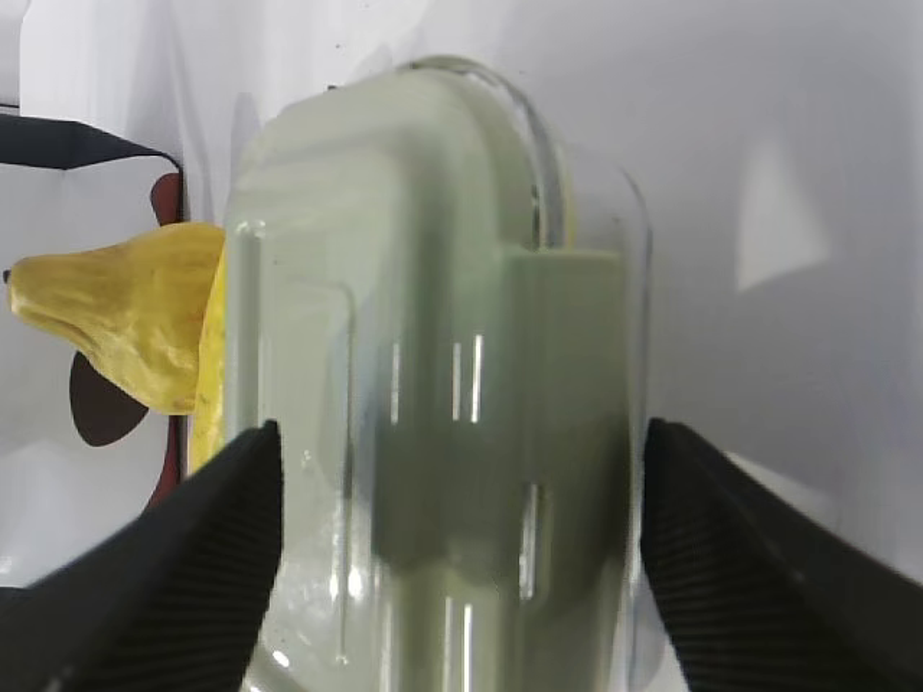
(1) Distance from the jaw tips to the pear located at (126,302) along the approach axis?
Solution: The forward distance from the fingertips along the gripper's axis to the pear located at (126,302) is 0.129 m.
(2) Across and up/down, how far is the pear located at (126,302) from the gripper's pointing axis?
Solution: To center the pear located at (126,302) on the tool axis, the gripper moves 0.112 m left and 0.023 m down.
